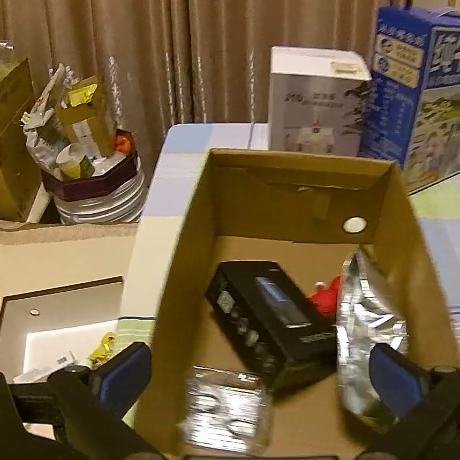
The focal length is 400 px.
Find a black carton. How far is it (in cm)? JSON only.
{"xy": [267, 314], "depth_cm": 35.2}
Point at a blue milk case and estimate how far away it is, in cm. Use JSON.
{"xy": [438, 84], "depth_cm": 47.4}
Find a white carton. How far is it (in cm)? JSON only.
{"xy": [315, 105], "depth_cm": 52.3}
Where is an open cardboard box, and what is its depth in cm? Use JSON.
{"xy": [304, 170], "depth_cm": 44.5}
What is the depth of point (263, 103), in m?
1.564
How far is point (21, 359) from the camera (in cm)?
63.8
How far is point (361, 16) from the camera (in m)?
1.319
